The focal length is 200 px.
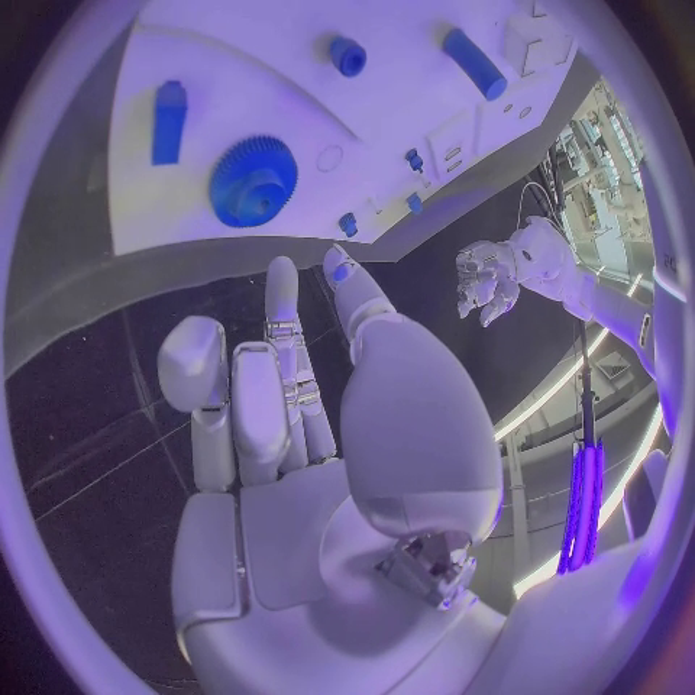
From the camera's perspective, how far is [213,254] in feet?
0.502

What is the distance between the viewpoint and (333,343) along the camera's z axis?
3.011ft

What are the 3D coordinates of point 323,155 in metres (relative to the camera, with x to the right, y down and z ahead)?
(-0.013, -0.117, 0.122)

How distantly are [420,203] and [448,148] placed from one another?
9.8 cm

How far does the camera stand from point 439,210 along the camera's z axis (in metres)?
0.393

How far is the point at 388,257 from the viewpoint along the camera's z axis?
0.616 metres

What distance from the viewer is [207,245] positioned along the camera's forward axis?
138 mm

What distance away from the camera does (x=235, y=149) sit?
0.078 metres

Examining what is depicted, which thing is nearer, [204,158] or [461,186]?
[204,158]

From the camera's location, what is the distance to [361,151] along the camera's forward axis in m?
0.134

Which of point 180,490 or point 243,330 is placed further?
point 243,330

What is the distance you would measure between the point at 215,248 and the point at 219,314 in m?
0.565

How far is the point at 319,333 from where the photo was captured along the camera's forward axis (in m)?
0.870

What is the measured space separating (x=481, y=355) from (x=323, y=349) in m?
0.888

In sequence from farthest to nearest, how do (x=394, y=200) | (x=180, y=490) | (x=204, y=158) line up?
1. (x=180, y=490)
2. (x=394, y=200)
3. (x=204, y=158)

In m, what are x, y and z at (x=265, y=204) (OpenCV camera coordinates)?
(-0.049, -0.074, 0.109)

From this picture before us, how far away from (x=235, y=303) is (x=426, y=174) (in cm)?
67.1

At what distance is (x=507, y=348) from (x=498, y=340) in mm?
82

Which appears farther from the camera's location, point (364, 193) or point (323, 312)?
point (323, 312)

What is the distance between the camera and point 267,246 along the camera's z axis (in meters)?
0.197

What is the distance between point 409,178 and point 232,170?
0.715 ft

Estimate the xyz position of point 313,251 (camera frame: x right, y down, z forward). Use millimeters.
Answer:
(-40, -114, 276)

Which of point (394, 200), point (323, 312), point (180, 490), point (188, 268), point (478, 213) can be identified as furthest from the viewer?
point (323, 312)
